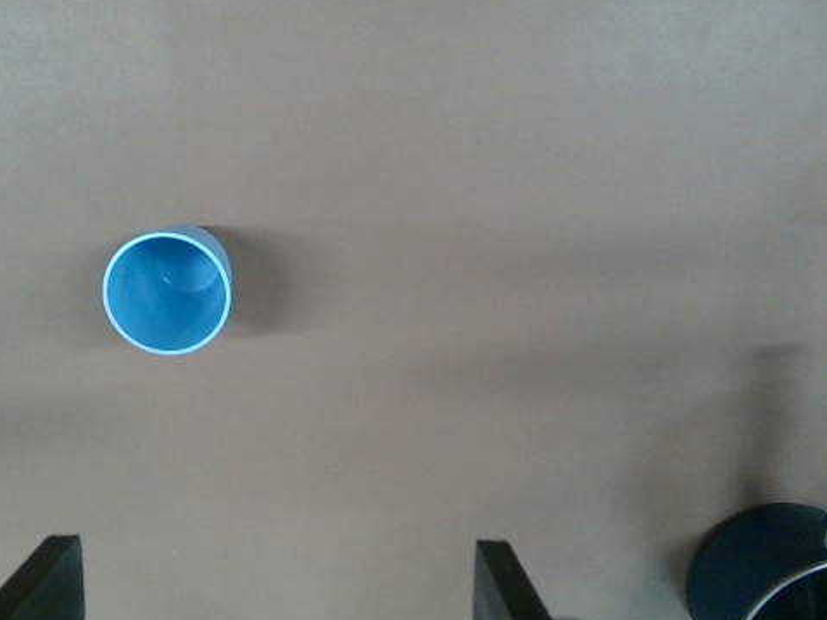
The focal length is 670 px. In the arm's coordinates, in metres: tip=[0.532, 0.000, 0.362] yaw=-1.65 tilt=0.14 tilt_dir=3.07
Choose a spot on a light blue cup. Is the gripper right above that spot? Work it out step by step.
Light blue cup: at (170, 277)
Going straight down, the gripper lands at: (309, 273)
Gap right in the image ≈ -0.103 m
Gap up in the image ≈ 0.002 m
Image right, in the arm's axes = (cos(yaw), sin(yaw)) = (cos(-1.65), sin(-1.65)) = (-0.079, -0.997)
Image up, in the arm's axes = (-sin(yaw), cos(yaw)) = (0.997, -0.079)
Move = gap right · image right + gap up · image up = -0.103 · (-0.079, -0.997) + 0.002 · (0.997, -0.079) = (0.010, 0.103) m
Target = tip + move = (0.532, 0.000) + (0.010, 0.103) = (0.542, 0.103) m
Length of the move = √(0.010² + 0.103²) = 0.103 m
Lined up (within 0.02 m)? 0.103 ≥ 0.02, so no
